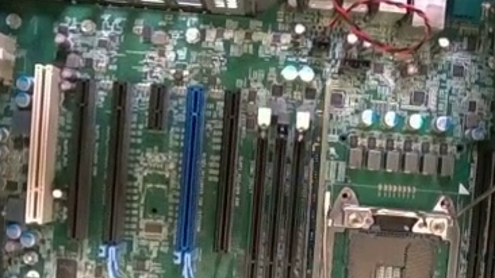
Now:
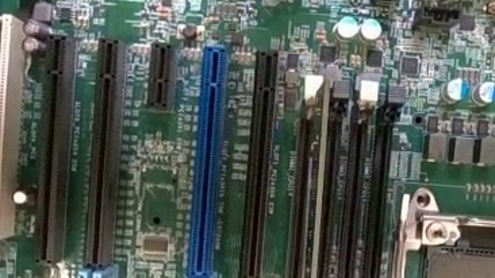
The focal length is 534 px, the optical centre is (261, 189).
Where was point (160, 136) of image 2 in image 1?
[156, 150]
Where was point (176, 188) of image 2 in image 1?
[168, 187]
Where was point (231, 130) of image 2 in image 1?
[208, 145]
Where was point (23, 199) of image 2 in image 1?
[60, 194]
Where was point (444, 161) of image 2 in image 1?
[362, 168]
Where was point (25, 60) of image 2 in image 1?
[60, 95]
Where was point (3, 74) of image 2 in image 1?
[46, 107]
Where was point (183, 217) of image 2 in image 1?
[173, 208]
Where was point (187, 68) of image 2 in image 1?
[176, 101]
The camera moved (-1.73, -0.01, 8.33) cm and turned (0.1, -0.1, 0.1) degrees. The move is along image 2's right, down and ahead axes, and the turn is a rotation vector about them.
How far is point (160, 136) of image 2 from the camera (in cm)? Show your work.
In image 1: (156, 150)
Lens distortion: small
With the camera's turn undone = (156, 150) rotated by (-0.1, 0.1, -0.1) degrees = (157, 151)
Disparity in y = 151 - 136 = 15 px
Pixels from centre = 151 - 189 = -38 px
Depth = (focal length * move down - pixels from centre * move ahead) / disparity = (534 * (-0.01) - (-38) * 8.33) / 15 = (-5.34 - (-316.54)) / 15 = 311.2 / 15 = 20.7 cm
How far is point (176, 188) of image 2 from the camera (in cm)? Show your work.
In image 1: (168, 187)
Lens distortion: small
With the camera's turn undone = (168, 187) rotated by (-0.1, 0.1, -0.1) degrees = (169, 188)
Disparity in x = 169 - 176 = -7 px, too small to triangulate
Estimated depth ≈ 21.4 cm
